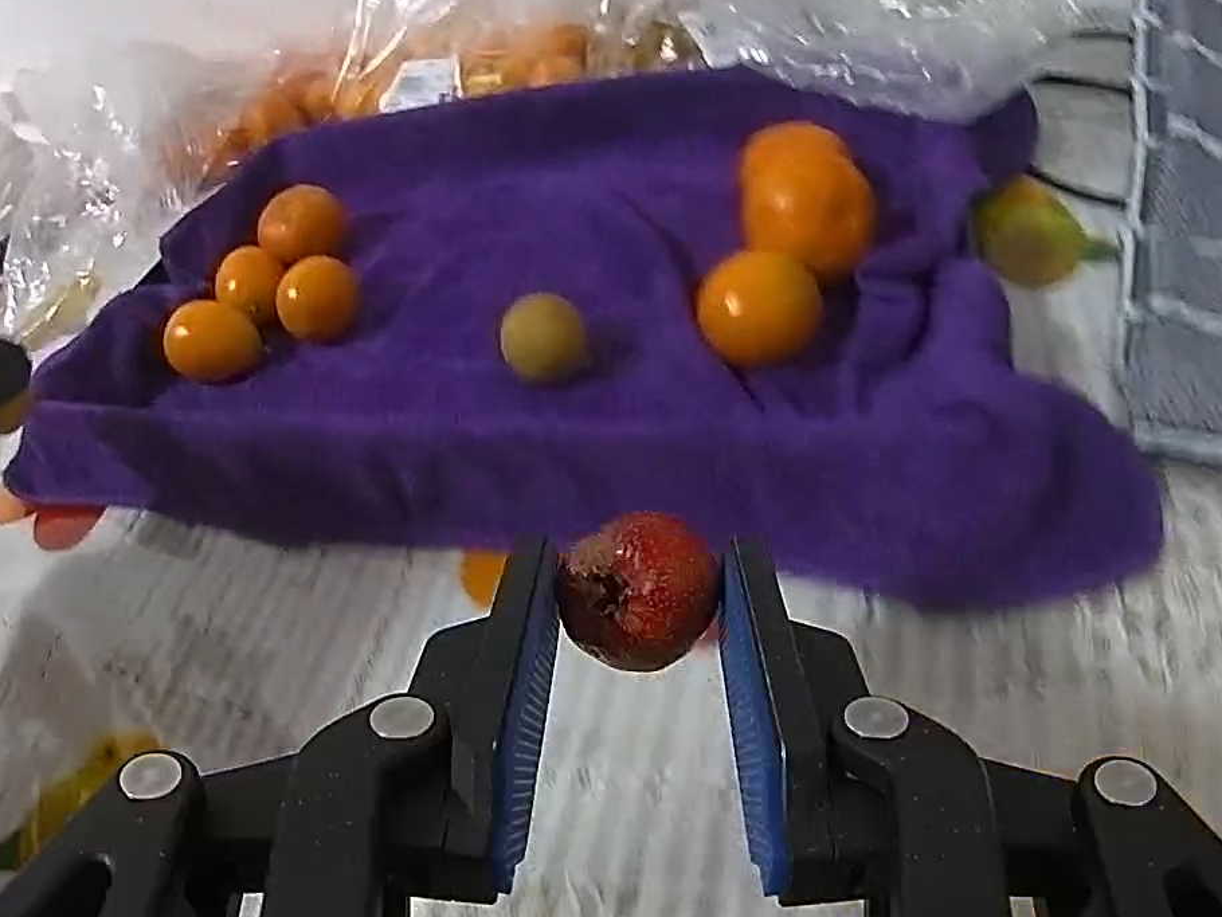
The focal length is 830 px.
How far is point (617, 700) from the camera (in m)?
0.174
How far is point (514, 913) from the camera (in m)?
0.137
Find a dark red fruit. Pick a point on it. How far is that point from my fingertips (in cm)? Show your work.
Where the fingertips would meet: at (644, 578), depth ~ 12.9 cm
Dark red fruit: at (637, 608), depth ~ 10.6 cm
Ahead = object depth - fingertip depth = 10.6 - 12.9 = -2.3 cm
Right of the fingertips ~ -0.1 cm
Down from the fingertips ~ -0.2 cm
Total distance = sqrt(ahead**2 + right**2 + down**2) = sqrt((-2.3)**2 + (-0.1)**2 + (-0.2)**2) = 2.3 cm
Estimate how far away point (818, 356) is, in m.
0.230
